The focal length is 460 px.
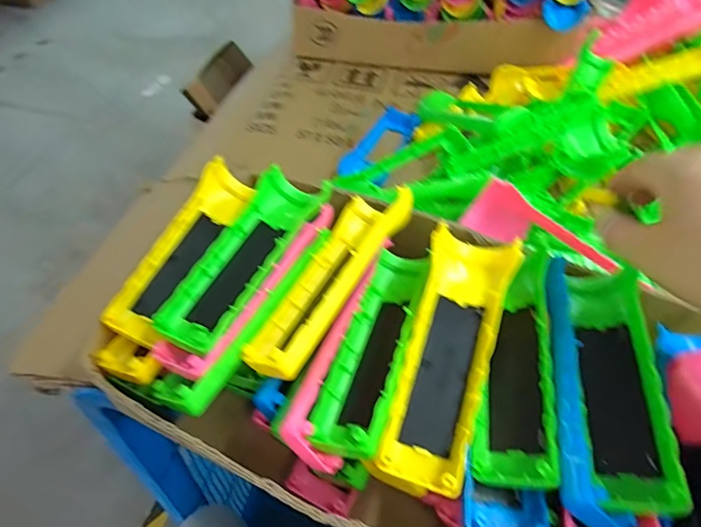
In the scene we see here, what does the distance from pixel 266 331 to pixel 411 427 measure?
0.104 m

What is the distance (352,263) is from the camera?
293 millimetres

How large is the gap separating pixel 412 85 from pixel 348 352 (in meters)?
0.523

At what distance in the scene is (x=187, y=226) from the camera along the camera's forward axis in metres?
0.345

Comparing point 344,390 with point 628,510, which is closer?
point 628,510

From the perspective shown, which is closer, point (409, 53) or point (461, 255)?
point (461, 255)

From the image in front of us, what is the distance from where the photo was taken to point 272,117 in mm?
616

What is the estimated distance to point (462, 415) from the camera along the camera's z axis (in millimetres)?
251

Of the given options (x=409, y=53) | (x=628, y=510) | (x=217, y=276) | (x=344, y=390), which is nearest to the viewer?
(x=628, y=510)

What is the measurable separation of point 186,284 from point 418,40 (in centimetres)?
57.4

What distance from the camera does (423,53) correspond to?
0.719m

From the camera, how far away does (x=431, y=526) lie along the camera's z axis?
0.964 ft

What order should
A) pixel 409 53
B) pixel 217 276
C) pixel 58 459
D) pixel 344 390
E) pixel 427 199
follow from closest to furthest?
pixel 344 390 → pixel 217 276 → pixel 427 199 → pixel 409 53 → pixel 58 459

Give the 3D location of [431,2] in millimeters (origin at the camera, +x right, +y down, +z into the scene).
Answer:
(118, -384, 709)

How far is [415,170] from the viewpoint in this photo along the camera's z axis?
0.550 metres

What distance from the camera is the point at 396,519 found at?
11.60 inches

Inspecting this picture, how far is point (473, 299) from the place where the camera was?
289 millimetres

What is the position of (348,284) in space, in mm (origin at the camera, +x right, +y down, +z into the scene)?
(-2, 13, 292)

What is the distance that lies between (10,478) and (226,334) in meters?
1.280

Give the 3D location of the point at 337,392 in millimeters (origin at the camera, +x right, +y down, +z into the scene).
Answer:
(-8, 77, 273)

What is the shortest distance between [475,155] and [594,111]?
0.114 m

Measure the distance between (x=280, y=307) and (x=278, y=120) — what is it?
385mm

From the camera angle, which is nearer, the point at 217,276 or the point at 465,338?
the point at 465,338
